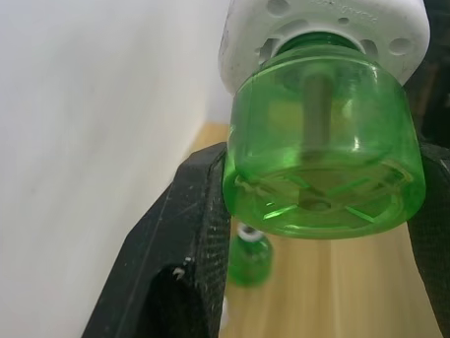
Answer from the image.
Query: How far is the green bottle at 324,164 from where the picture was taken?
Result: 7.2 centimetres.
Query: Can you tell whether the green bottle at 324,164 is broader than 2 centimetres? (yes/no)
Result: Yes.
